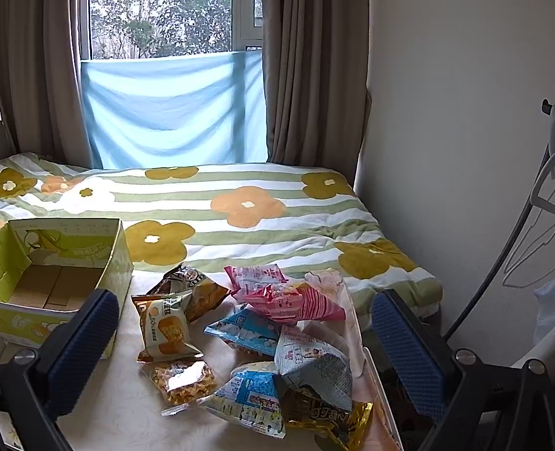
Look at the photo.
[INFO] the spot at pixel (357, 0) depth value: 1140 millimeters.
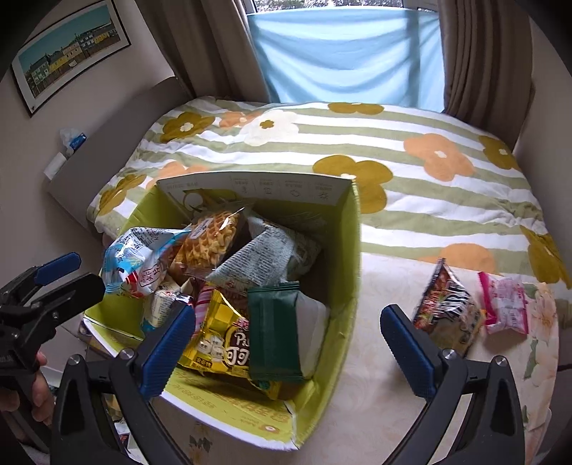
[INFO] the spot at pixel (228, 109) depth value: 1042 millimeters.
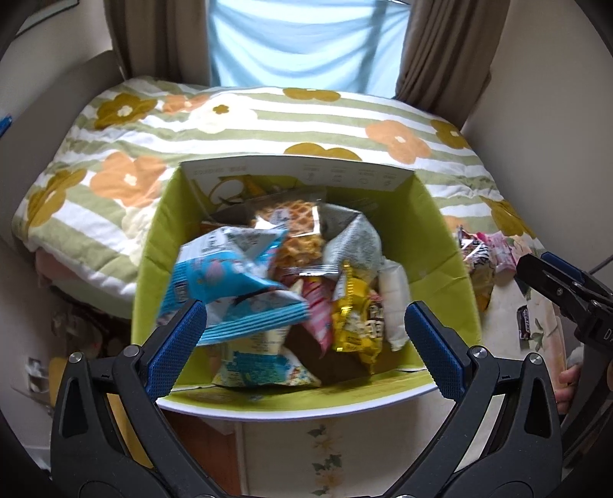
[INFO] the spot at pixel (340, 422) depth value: 224 millimeters.
